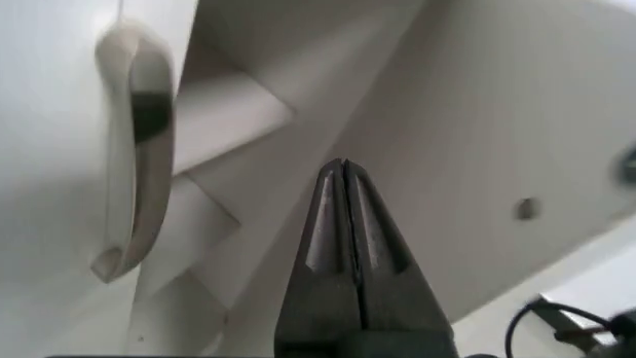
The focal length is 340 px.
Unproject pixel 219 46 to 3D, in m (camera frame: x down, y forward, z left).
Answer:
(-0.157, 0.397, 0.118)

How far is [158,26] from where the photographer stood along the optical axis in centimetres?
12.5

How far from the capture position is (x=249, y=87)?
394 mm

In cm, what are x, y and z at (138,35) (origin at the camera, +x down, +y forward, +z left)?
(-5.0, 11.6, 6.3)

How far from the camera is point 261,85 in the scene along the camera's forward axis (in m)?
0.404

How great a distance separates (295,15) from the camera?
34.2cm

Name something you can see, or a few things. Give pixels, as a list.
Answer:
- door handle (137, 149)

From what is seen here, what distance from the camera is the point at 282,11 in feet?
1.121

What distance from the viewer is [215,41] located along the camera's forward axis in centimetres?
39.6

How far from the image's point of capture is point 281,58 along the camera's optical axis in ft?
1.250

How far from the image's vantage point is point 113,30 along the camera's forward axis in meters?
0.111
